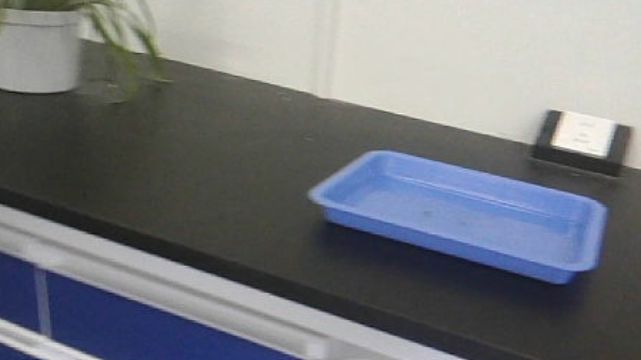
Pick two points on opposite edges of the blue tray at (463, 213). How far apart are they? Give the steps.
Real size ≈ 33.0 cm
Edges: (328, 179), (599, 247)
Size in pixels = sqrt((599 - 328)^2 + (247 - 179)^2) = 279 px
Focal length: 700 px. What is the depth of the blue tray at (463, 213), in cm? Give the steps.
Distance = focal length * real size / size in pixels = 700 * 33.0 / 279 = 82.8 cm
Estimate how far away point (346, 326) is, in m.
0.679
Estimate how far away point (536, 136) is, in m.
1.283
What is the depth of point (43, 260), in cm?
84.3
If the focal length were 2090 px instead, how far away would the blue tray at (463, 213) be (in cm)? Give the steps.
Distance = focal length * real size / size in pixels = 2090 * 33.0 / 279 = 247.2 cm
